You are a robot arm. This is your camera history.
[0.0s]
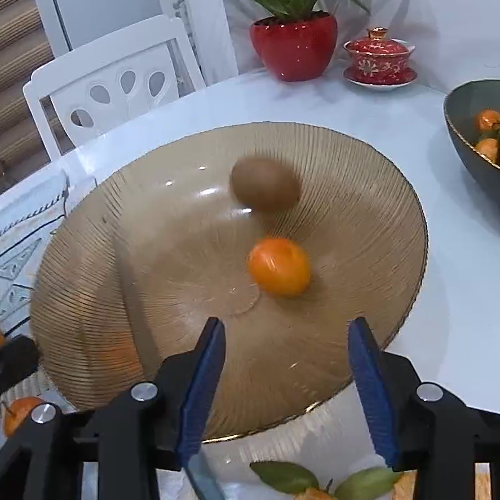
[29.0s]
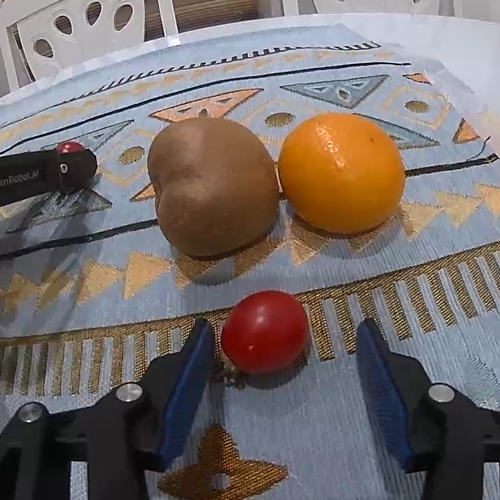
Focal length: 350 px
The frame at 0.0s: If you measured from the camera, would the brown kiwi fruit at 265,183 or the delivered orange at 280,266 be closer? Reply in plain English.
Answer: In the depth comparison of the brown kiwi fruit at 265,183 and the delivered orange at 280,266, the closer one is the delivered orange.
